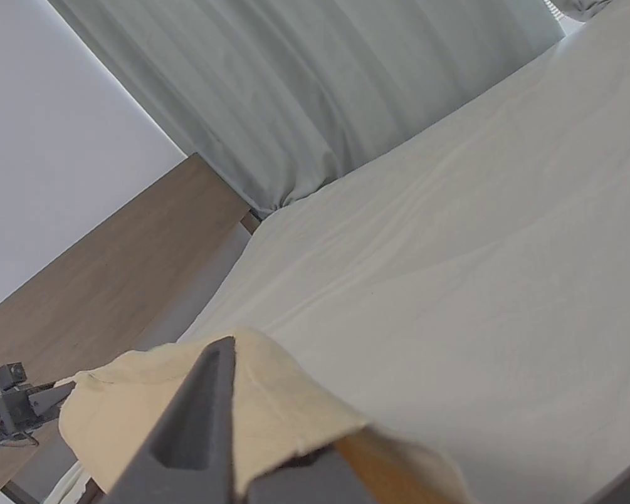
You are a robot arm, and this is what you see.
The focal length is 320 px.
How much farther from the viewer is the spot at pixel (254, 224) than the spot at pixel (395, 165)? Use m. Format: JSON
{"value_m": 0.54}
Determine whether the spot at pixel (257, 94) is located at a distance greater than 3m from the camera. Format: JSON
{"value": false}
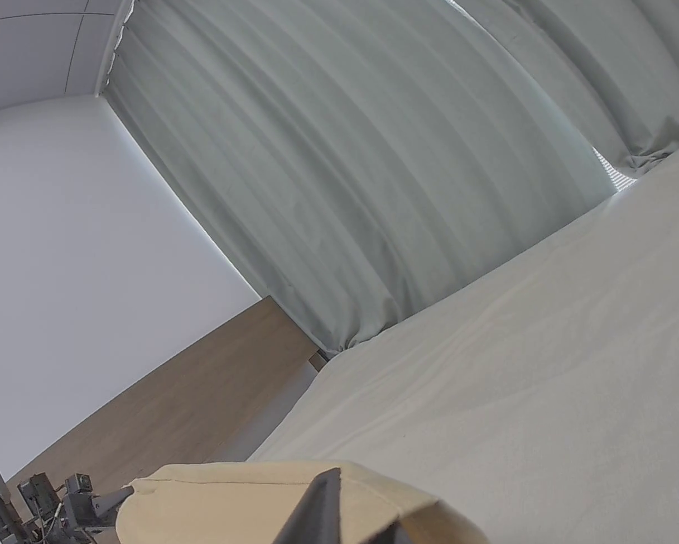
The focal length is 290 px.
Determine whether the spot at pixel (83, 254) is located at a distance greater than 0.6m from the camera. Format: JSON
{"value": true}
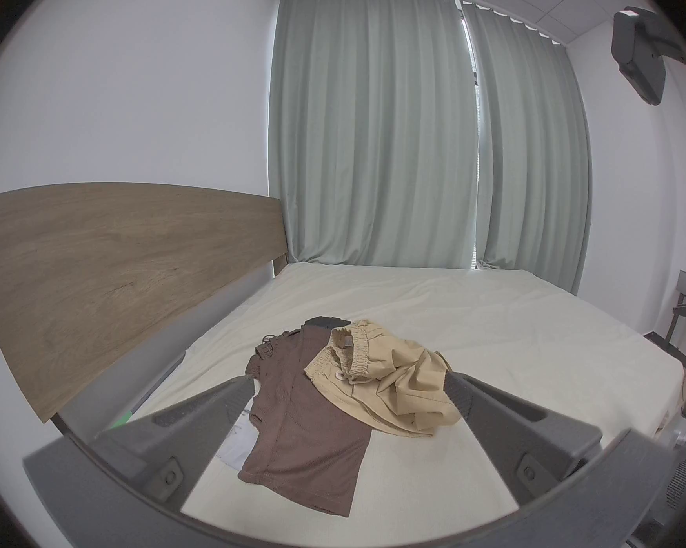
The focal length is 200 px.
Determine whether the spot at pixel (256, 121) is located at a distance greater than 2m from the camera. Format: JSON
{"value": false}
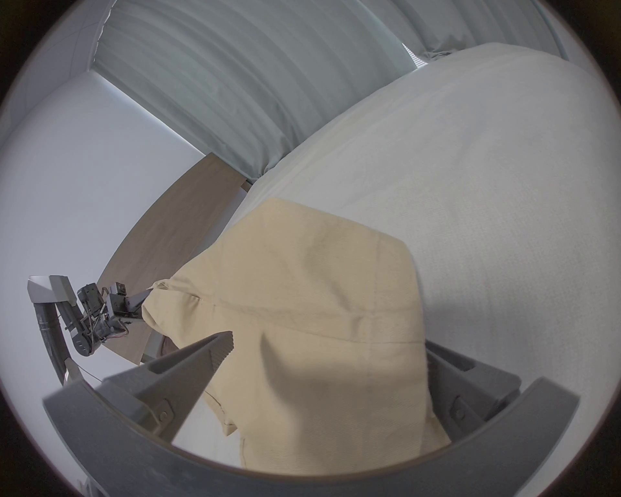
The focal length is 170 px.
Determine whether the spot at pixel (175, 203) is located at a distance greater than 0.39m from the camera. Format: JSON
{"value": true}
